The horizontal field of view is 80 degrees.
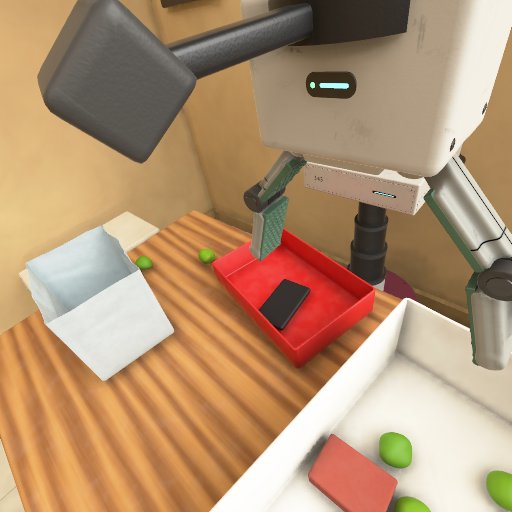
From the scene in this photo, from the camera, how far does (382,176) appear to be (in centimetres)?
87.2

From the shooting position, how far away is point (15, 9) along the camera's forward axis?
4.551 ft

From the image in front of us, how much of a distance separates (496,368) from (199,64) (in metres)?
0.174

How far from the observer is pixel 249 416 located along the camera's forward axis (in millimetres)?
698

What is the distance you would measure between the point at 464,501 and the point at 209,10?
202.1 centimetres

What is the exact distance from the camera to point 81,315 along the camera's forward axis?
698 mm

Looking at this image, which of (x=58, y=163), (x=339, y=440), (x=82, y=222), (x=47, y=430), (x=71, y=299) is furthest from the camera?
(x=82, y=222)

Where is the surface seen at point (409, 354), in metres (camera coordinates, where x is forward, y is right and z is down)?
(0.714, 0.358, 0.230)

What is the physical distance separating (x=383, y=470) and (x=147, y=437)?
0.501 m

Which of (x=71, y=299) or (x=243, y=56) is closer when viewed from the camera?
(x=243, y=56)

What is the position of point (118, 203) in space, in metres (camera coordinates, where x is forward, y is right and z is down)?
(2.049, -0.920, -0.351)

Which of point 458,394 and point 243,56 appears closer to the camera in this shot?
point 243,56

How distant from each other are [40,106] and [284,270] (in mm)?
1552

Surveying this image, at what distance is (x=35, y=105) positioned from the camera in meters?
1.557

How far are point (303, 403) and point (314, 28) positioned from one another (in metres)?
0.738

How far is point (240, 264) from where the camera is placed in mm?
1061

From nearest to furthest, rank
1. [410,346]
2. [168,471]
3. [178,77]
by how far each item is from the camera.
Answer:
[178,77] → [168,471] → [410,346]

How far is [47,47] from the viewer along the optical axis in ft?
4.961

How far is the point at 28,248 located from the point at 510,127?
2.301 meters

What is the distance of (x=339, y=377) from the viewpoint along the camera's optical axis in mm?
536

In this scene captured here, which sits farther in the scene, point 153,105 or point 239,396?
point 239,396

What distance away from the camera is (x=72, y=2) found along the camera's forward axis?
152.1 cm

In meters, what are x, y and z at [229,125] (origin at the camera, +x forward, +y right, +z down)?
(1.923, -0.166, -0.819)
